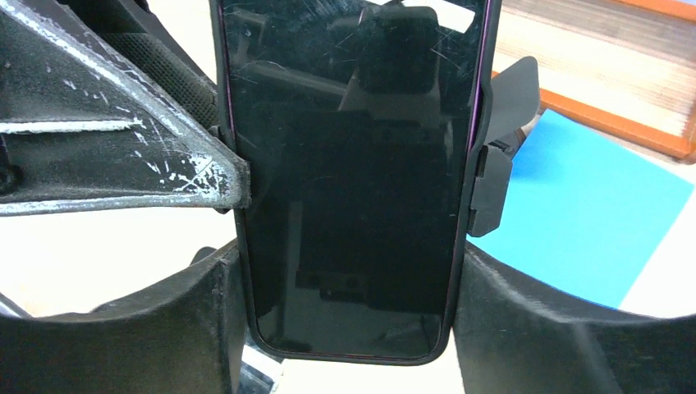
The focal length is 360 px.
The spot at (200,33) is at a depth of 52 cm.
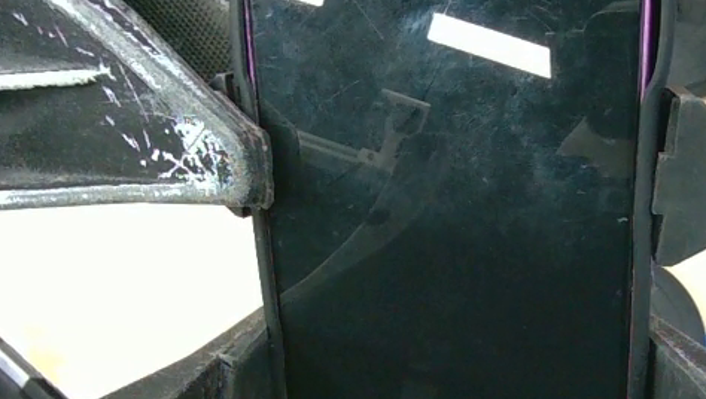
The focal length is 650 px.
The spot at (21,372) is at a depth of 54 cm.
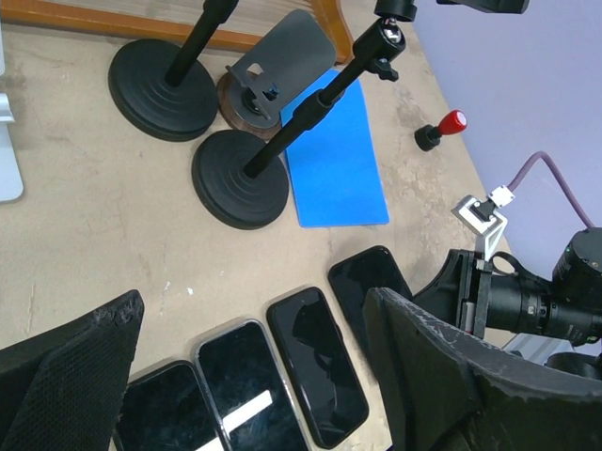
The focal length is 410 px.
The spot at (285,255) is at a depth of 44 cm.
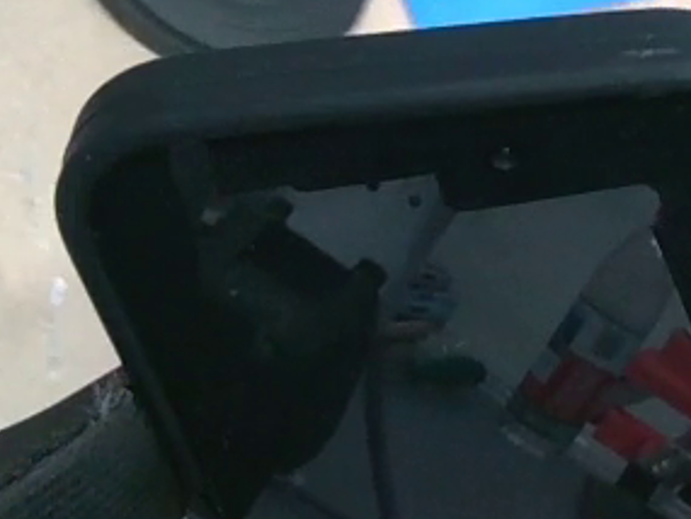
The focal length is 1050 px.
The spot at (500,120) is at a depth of 10 cm.
